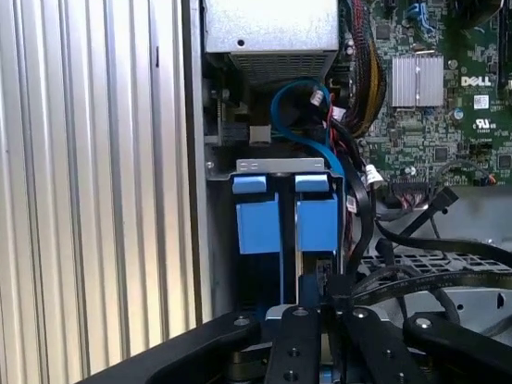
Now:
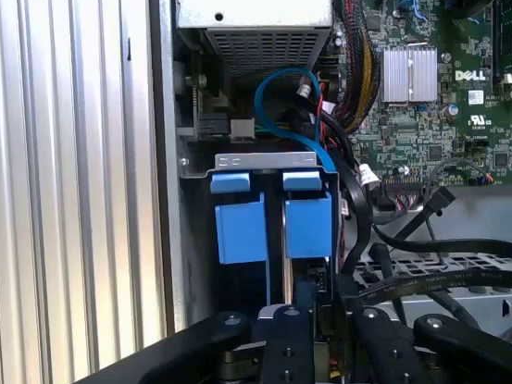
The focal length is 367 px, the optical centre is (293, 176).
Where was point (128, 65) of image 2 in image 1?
[156, 72]
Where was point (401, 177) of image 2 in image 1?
[408, 177]
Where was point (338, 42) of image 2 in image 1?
[349, 50]
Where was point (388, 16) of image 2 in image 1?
[397, 25]
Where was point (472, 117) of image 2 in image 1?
[477, 121]
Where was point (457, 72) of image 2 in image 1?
[463, 78]
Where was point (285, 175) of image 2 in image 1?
[297, 178]
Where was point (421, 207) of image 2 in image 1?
[426, 206]
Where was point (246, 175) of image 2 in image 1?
[263, 178]
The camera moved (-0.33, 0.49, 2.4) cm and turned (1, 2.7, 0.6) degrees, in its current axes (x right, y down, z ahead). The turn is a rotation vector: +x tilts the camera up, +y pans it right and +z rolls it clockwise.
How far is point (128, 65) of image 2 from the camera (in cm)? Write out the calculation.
Match in image 1: (156, 72)
Lens distortion: small
Without the rotation = (156, 72) rotated by (-1, -2.7, -0.6) degrees = (136, 79)
Disparity in y = 79 - 65 = 14 px
Pixels from centre = 79 - 176 = -97 px
Depth = (focal length * move down - pixels from centre * move ahead) / disparity = (367 * 0.49 - (-97) * 2.4) / 14 = (179.83 - (-232.8)) / 14 = 412.63 / 14 = 29.5 cm
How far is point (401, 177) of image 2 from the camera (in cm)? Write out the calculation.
Match in image 1: (408, 177)
Lens distortion: small
Without the rotation = (408, 177) rotated by (-1, -2.7, -0.6) degrees = (389, 182)
Disparity in x = 389 - 401 = -12 px
Pixels from centre = 389 - 293 = 96 px
Depth = (focal length * move right - pixels from centre * move ahead) / disparity = (367 * (-0.33) - 96 * 2.4) / (-12) = (-121.11 - 230.4) / (-12) = -351.51 / (-12) = 29.3 cm
